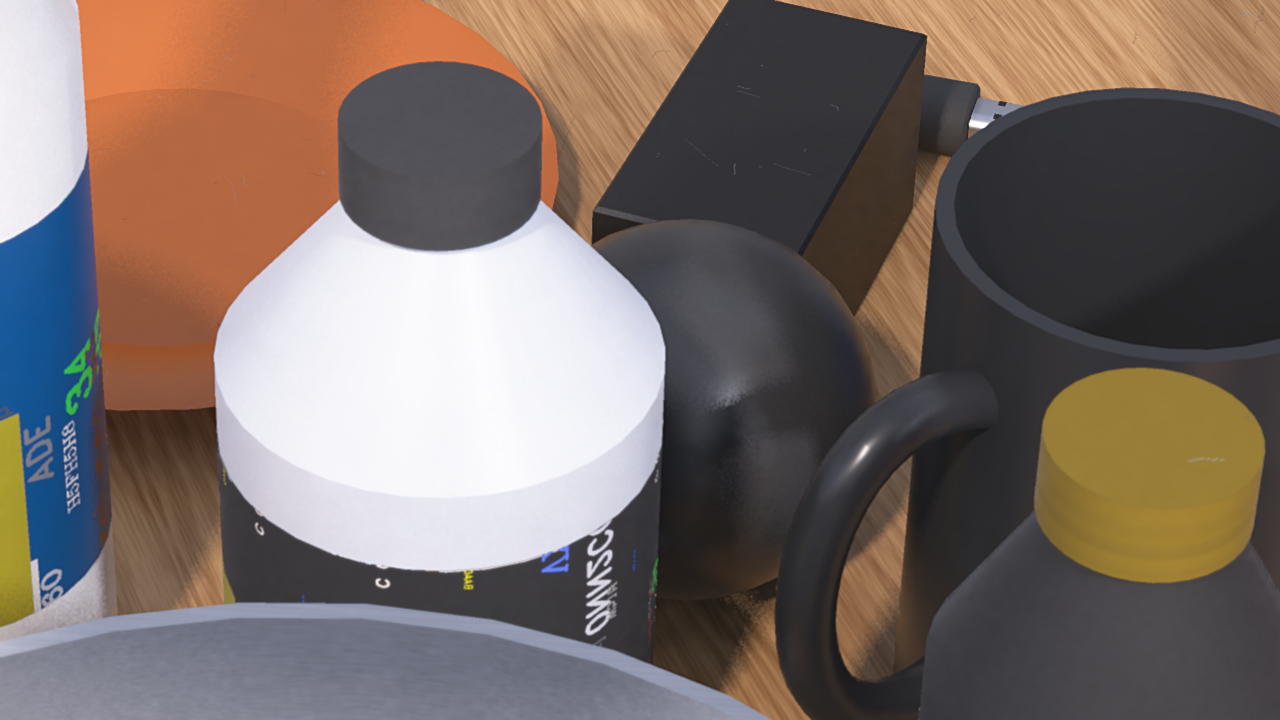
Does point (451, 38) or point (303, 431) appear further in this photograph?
point (451, 38)

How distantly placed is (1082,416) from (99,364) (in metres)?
0.18

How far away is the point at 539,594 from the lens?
0.63 m

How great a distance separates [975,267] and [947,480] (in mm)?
41

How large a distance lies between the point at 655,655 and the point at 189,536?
0.291ft

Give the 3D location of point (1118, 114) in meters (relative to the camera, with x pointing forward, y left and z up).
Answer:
(0.693, -0.079, 0.040)

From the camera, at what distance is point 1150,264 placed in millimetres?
712

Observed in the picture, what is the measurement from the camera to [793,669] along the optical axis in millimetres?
667

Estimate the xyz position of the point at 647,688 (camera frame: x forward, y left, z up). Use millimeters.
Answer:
(563, -1, -44)

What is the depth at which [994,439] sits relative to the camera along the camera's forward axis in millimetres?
661

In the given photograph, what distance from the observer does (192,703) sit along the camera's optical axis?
1.893 feet

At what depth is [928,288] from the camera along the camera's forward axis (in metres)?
0.68

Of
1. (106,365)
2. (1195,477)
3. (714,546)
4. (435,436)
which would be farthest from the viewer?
(106,365)

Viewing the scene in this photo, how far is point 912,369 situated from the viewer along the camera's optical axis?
0.80 m

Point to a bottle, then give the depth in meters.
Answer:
(444, 385), 0.615 meters

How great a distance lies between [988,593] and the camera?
0.58 meters

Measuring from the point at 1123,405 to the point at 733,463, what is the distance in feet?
0.47

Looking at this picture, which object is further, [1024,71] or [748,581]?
[1024,71]
